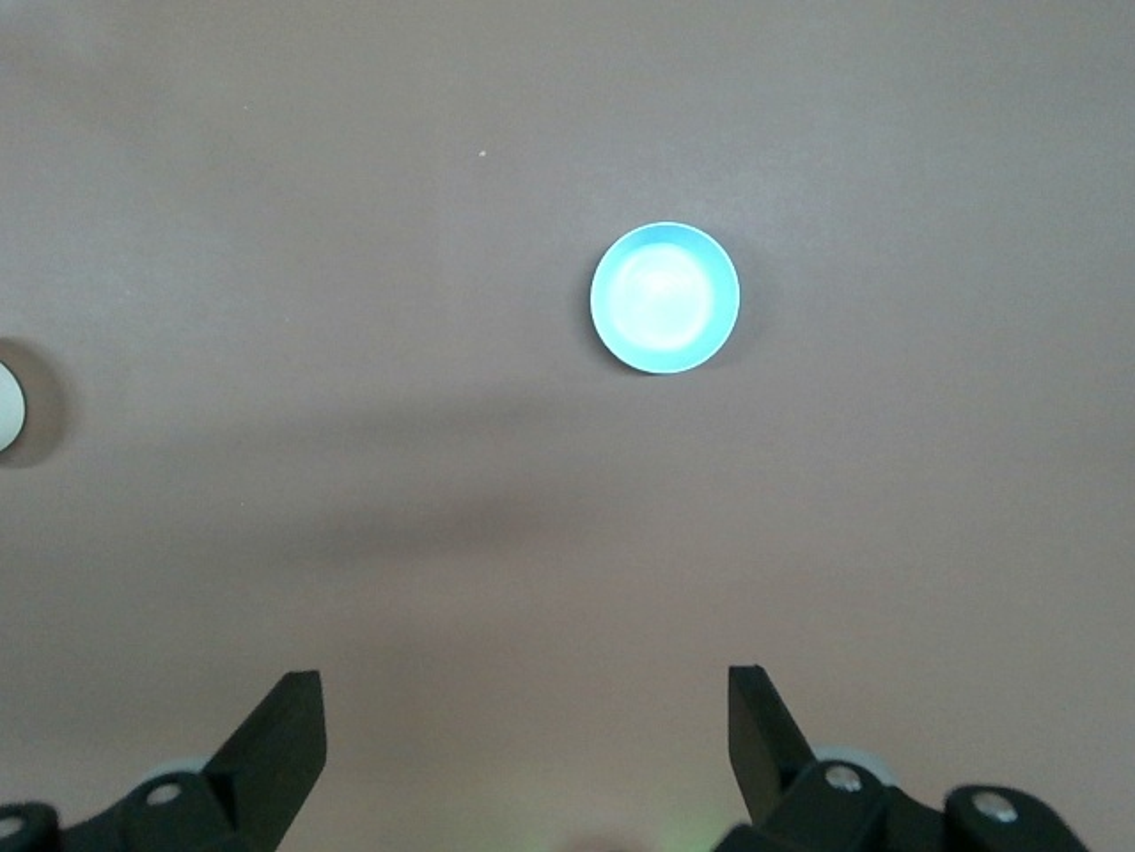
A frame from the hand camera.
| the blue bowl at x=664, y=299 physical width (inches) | 4.9 |
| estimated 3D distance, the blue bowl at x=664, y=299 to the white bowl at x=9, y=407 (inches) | 22.8 |
